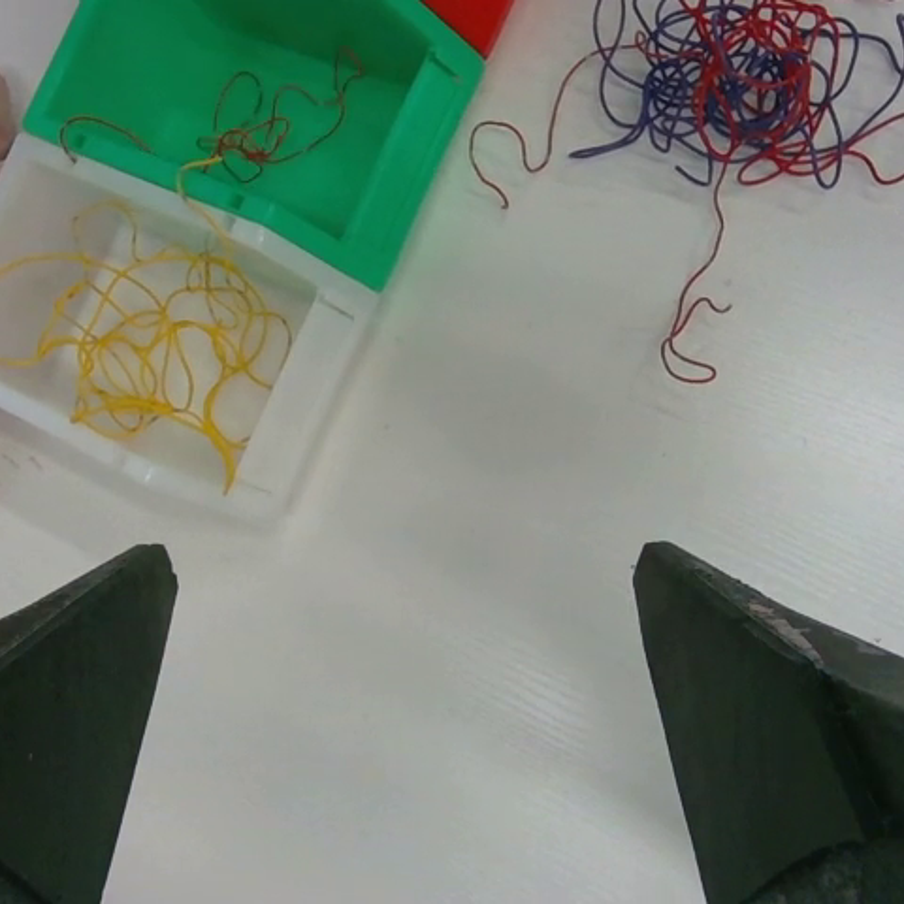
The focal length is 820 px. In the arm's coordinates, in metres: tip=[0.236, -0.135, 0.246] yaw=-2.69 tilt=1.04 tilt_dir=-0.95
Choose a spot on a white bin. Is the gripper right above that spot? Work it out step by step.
White bin: pixel (31, 202)
Where the gripper would land: (549, 560)
Gap right in the picture ≈ -0.232 m
Gap up in the picture ≈ 0.171 m
Picture right, in the arm's axes = (cos(yaw), sin(yaw)) = (cos(-2.69), sin(-2.69)) = (-0.900, -0.436)
Picture up, in the arm's axes = (-sin(yaw), cos(yaw)) = (0.436, -0.900)
Move = gap right * picture right + gap up * picture up = -0.232 * (-0.900, -0.436) + 0.171 * (0.436, -0.900) = (0.283, -0.053) m
New position = tip + move = (0.236, -0.135) + (0.283, -0.053) = (0.519, -0.188) m
Length of the move = sqrt(0.283^2 + (-0.053)^2) = 0.288 m
Lined up (within 0.02 m)? 0.288 >= 0.02, so no
